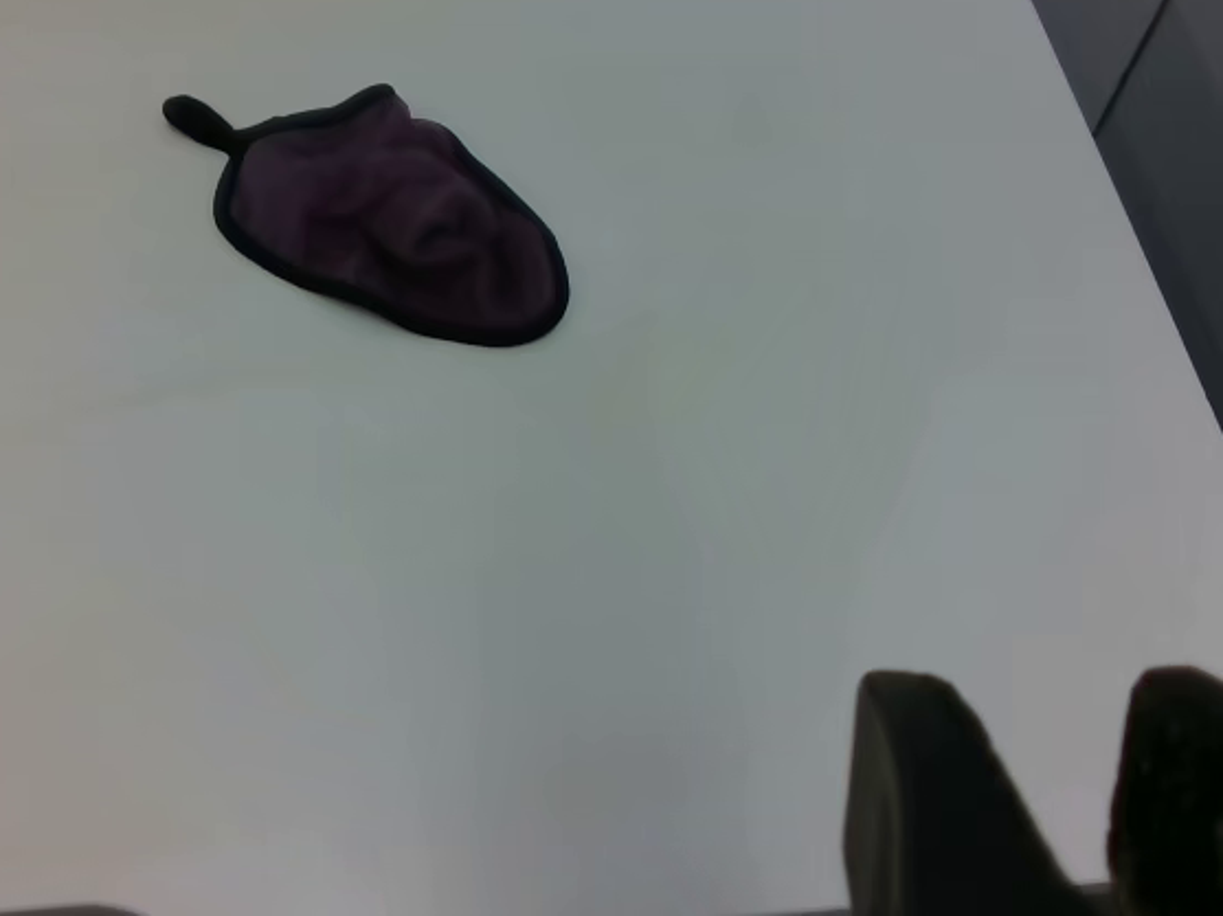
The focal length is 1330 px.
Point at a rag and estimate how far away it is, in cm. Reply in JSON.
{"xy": [389, 222], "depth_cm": 58.9}
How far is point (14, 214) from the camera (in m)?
0.614
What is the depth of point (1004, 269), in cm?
61.4
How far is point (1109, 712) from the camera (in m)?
0.499
